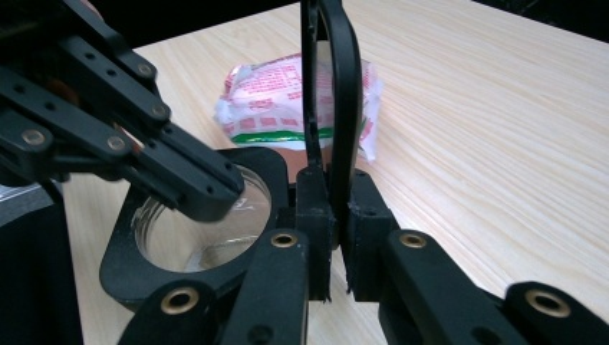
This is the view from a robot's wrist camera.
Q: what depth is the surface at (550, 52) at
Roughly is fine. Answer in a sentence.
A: As far as I can tell, the surface at (550, 52) is 0.37m from the camera.
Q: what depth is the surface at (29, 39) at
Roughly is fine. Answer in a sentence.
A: As far as I can tell, the surface at (29, 39) is 0.11m from the camera.
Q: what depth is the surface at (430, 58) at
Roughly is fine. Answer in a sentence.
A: As far as I can tell, the surface at (430, 58) is 0.37m from the camera.
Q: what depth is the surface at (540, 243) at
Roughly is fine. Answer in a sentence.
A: As far as I can tell, the surface at (540, 243) is 0.20m from the camera.
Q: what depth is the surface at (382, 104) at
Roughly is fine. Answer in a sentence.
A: As far as I can tell, the surface at (382, 104) is 0.31m from the camera.
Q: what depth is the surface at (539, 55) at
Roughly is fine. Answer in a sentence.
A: As far as I can tell, the surface at (539, 55) is 0.37m from the camera.
